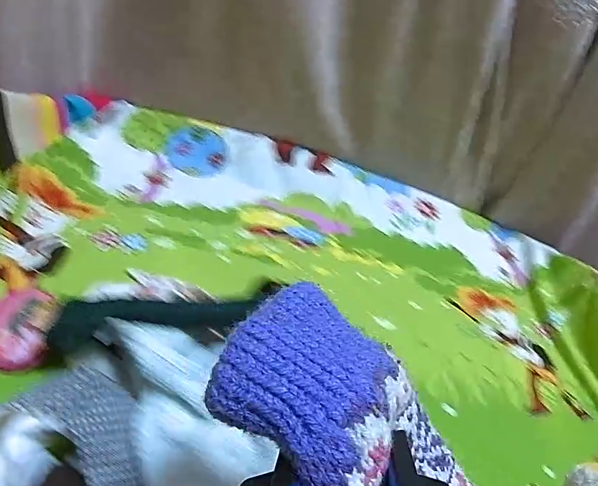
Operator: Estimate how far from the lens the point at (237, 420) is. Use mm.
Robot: I'd estimate 91 mm.
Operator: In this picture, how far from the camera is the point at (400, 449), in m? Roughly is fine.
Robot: 0.10 m from the camera.
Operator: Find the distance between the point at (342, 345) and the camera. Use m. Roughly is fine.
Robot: Approximately 0.11 m.
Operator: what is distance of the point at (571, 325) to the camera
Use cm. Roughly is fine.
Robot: Looks like 56 cm.
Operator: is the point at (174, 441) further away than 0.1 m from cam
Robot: yes
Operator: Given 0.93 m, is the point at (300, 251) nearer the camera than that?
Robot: yes
